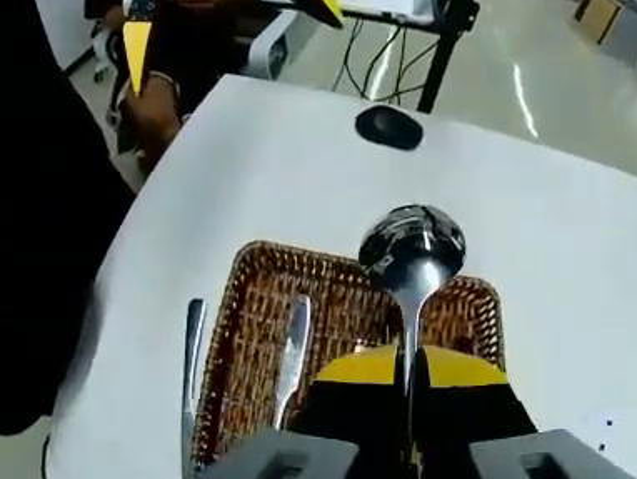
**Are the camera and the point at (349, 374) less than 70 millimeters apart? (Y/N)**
N

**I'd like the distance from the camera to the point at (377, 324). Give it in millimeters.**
around 339 millimeters

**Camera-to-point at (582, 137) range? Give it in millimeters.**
around 1826 millimeters

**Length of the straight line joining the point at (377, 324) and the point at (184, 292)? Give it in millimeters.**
around 201 millimeters

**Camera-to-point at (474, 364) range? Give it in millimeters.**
around 92 millimeters

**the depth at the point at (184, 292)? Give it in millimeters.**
around 352 millimeters

